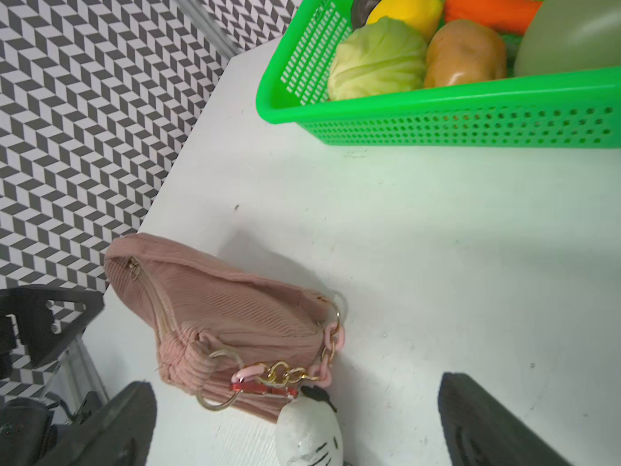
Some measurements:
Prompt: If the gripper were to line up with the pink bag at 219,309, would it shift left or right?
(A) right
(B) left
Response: B

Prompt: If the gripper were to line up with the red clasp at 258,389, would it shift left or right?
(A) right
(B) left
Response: B

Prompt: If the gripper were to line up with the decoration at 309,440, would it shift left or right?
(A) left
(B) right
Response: B

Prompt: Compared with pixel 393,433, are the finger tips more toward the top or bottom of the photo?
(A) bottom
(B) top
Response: B

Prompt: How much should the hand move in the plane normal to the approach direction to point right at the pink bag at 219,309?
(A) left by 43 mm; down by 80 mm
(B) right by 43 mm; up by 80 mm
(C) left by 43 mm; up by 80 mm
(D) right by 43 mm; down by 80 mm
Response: A

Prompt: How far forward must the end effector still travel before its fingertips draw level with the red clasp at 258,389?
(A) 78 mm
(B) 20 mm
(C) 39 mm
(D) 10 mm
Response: A

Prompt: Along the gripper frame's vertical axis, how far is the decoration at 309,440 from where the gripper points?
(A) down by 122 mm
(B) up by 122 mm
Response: A

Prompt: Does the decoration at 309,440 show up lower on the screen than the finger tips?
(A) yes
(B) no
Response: A

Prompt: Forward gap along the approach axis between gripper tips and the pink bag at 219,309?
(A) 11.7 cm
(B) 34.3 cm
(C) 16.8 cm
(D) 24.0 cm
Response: A

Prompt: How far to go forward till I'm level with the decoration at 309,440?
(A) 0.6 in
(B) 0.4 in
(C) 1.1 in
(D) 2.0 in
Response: D

